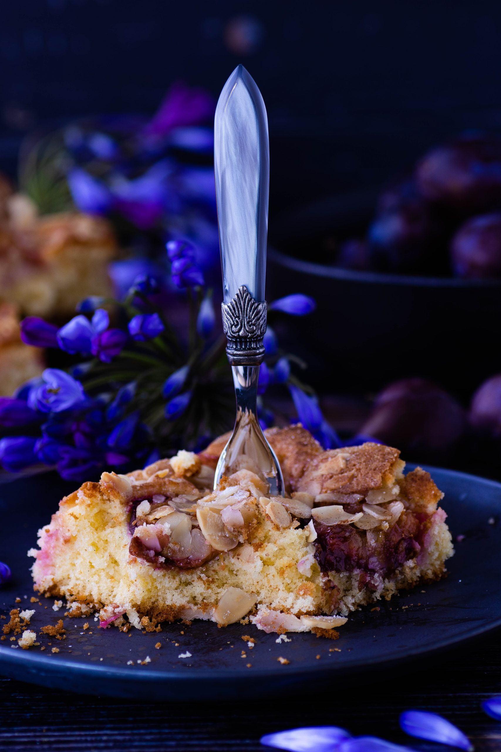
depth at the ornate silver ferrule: 396 mm
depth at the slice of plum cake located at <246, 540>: 391 mm
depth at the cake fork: 393 mm
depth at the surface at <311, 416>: 459 mm
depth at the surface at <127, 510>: 397 mm
